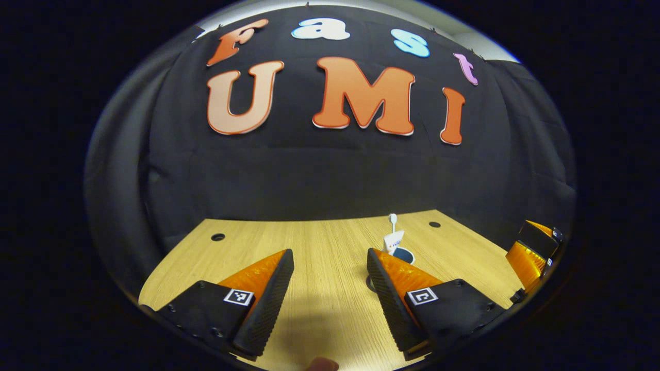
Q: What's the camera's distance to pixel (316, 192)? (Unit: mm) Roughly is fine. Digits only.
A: 499
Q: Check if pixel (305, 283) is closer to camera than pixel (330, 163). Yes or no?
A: yes
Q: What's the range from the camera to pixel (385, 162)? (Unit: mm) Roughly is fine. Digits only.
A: 486
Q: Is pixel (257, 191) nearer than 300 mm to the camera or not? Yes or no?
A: no
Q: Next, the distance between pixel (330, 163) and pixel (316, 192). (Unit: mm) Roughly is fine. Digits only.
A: 112
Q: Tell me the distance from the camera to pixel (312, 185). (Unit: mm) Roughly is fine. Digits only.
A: 487
